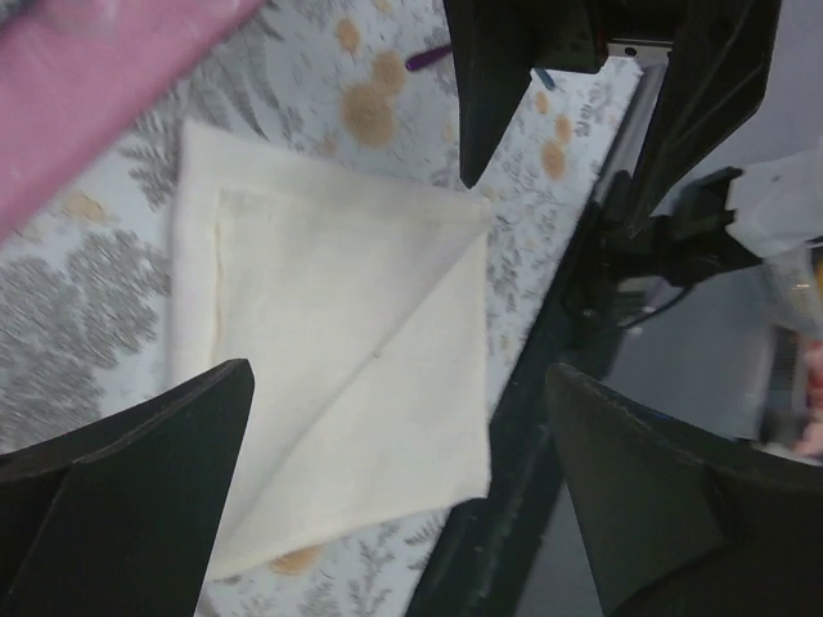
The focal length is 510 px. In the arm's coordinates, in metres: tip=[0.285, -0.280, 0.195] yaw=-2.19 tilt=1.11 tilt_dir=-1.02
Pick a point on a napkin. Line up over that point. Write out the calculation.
Napkin: pixel (324, 273)
Spot straight below the gripper: (211, 366)
Gap right in the image ~ 0.069 m
Gap up in the image ~ 0.060 m
Image right, in the arm's axes = (cos(yaw), sin(yaw)) = (cos(-2.19), sin(-2.19)) = (-0.580, -0.814)
Image up, in the arm's axes = (-sin(yaw), cos(yaw)) = (0.814, -0.580)
Move = gap right * image right + gap up * image up = 0.069 * (-0.580, -0.814) + 0.060 * (0.814, -0.580) = (0.009, -0.091) m
Target = tip + move = (0.285, -0.280) + (0.009, -0.091) = (0.294, -0.371) m
Distance to move = sqrt(0.009**2 + (-0.091)**2) = 0.091 m
Lined up already (within 0.02 m)? 0.091 >= 0.02, so no
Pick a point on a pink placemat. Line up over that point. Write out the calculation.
Pink placemat: pixel (84, 64)
Spot straight below the gripper: (211, 366)
Gap right in the image ~ -0.072 m
Gap up in the image ~ 0.145 m
Image right, in the arm's axes = (cos(yaw), sin(yaw)) = (cos(-2.19), sin(-2.19)) = (-0.580, -0.814)
Image up, in the arm's axes = (-sin(yaw), cos(yaw)) = (0.814, -0.580)
Move = gap right * image right + gap up * image up = -0.072 * (-0.580, -0.814) + 0.145 * (0.814, -0.580) = (0.160, -0.025) m
Target = tip + move = (0.285, -0.280) + (0.160, -0.025) = (0.445, -0.305) m
Distance to move = sqrt(0.160**2 + (-0.025)**2) = 0.162 m
Lined up already (within 0.02 m)? 0.162 >= 0.02, so no
